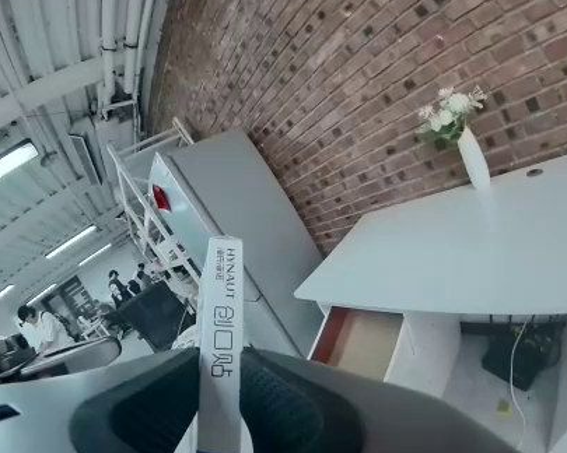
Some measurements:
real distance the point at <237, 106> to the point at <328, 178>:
0.71 metres.
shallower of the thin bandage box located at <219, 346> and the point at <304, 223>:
The thin bandage box located at <219, 346>.
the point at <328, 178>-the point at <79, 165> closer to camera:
The point at <328, 178>.
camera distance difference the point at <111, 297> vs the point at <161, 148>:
1.99 metres.
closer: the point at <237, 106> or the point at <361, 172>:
The point at <361, 172>.
